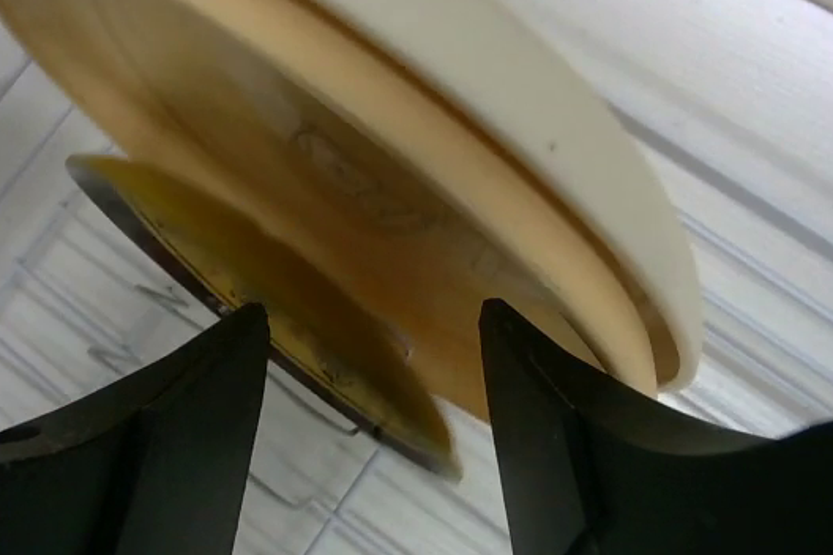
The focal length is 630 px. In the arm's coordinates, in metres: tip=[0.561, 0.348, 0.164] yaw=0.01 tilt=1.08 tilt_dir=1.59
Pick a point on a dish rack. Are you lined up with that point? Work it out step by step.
Dish rack: pixel (30, 305)
Going straight down, the gripper lands at: (393, 339)
Error right in the picture ≈ -0.166 m
Error up in the picture ≈ 0.017 m
Picture right, in the arm's axes = (cos(yaw), sin(yaw)) = (cos(0.01), sin(0.01)) = (1.000, 0.010)
Picture up, in the arm's axes = (-sin(yaw), cos(yaw)) = (-0.010, 1.000)
Move = error right × picture right + error up × picture up = -0.166 × (1.000, 0.010) + 0.017 × (-0.010, 1.000) = (-0.166, 0.015) m
Goal = tip + move = (0.561, 0.348) + (-0.166, 0.015) = (0.395, 0.363) m
Distance to move = √((-0.166)² + 0.015²) = 0.167 m
Lined up (within 0.02 m)? 0.167 ≥ 0.02, so no
